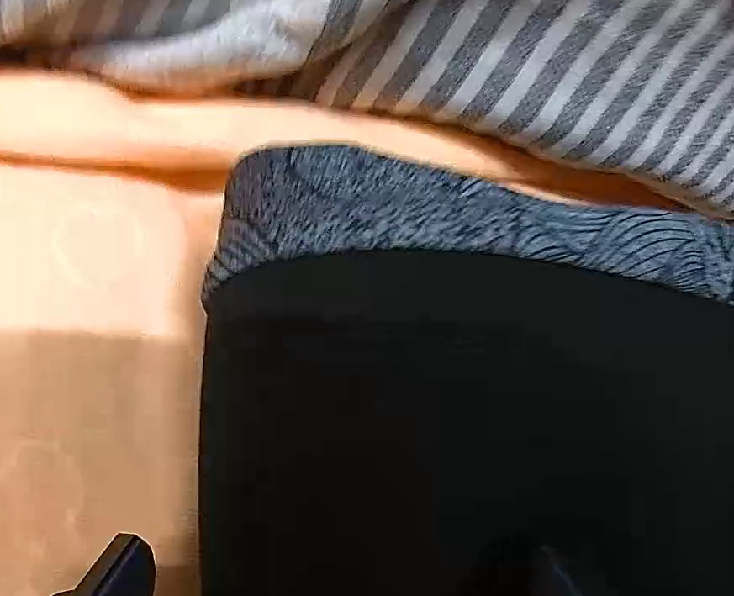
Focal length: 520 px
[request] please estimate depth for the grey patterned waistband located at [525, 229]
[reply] I'd estimate 13.1 cm.
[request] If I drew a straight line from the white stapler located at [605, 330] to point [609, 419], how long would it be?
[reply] No white stapler in view, so I can't say.
